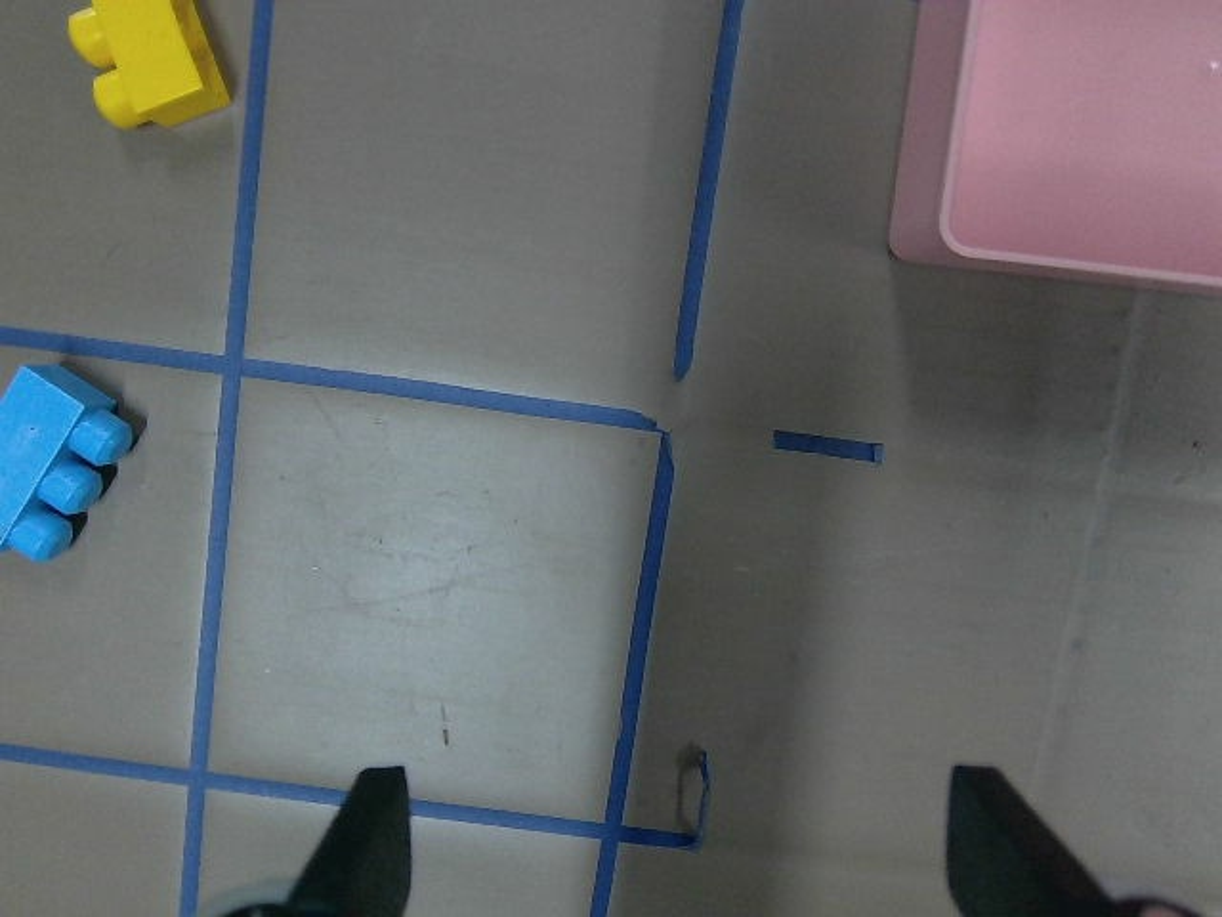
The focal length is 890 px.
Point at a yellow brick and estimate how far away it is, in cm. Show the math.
Location: (151, 63)
Edge pixels: (94, 78), (209, 36)
Apparent span = √((209 − 94)² + (78 − 36)²) = 122 px
Actual span ≈ 6.0 cm
Distance from the camera = focal length × actual span / apparent span = 890 × 6.0 / 122 = 43.8 cm
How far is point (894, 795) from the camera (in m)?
0.51
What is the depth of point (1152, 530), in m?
0.49
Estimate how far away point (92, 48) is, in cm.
44.0
